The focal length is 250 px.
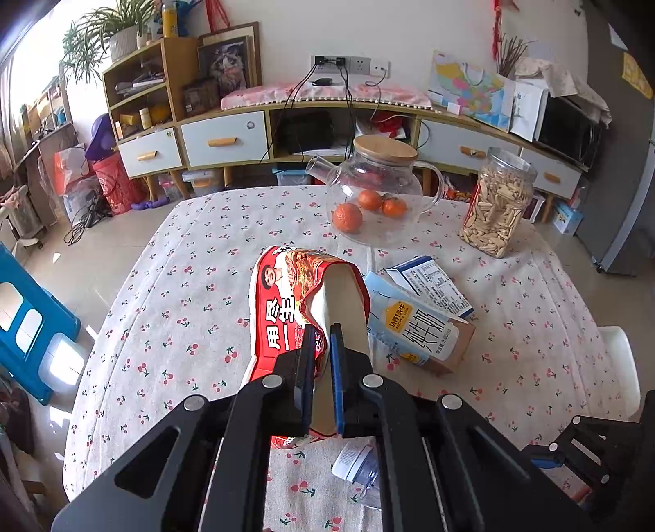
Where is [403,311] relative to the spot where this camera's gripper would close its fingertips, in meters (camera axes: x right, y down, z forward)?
(0.074, 0.002, 0.091)

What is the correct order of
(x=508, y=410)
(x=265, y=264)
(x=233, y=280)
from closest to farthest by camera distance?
(x=265, y=264) < (x=508, y=410) < (x=233, y=280)

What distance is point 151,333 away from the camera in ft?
0.806

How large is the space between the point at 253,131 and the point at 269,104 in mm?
122

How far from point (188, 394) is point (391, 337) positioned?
0.667 ft

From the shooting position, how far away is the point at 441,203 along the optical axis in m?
0.430

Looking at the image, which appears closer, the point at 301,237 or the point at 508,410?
the point at 508,410

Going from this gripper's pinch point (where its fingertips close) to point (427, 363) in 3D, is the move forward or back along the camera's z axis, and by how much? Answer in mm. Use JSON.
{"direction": "forward", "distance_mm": 72}

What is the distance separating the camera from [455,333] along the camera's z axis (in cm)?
20.0

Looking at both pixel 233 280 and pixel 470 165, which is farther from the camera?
pixel 470 165

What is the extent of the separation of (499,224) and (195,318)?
43.4 cm

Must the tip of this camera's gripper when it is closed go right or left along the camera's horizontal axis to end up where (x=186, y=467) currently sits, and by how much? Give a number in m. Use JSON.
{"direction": "left", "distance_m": 0.033}

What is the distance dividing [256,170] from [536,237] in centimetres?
104.2

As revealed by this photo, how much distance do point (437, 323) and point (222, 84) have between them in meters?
1.268

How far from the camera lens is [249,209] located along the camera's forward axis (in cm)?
41.4

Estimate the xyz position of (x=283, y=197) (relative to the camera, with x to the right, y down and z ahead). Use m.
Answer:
(-0.069, -0.132, 0.434)

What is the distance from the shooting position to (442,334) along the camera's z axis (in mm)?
203

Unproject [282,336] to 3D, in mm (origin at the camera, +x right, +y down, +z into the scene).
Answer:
(-22, 36, 134)

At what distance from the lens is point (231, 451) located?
0.046 m

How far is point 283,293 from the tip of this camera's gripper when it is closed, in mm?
32

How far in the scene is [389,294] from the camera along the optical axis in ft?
0.755

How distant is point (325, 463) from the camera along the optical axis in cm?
16.1

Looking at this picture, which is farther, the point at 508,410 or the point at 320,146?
the point at 320,146

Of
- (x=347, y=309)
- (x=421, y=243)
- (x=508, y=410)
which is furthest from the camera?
(x=421, y=243)

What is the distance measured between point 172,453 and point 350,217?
325mm

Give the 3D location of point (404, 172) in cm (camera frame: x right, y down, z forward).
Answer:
(10.3, -12.5, 29.1)

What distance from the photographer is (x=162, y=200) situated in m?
1.086
